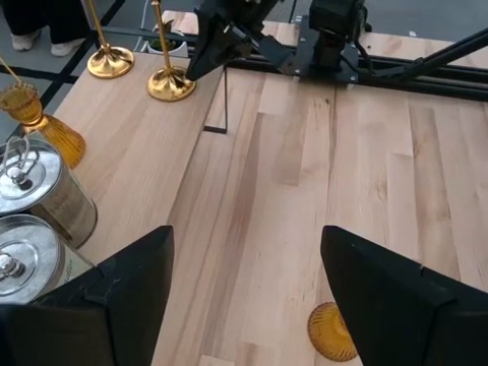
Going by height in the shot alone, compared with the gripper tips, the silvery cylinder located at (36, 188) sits higher.
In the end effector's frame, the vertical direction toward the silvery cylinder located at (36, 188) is down.
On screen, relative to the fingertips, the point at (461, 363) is lower.
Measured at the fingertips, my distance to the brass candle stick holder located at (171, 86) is 37.5 cm.
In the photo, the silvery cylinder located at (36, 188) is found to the left of the gripper.
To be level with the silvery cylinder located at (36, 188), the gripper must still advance 14.9 cm.
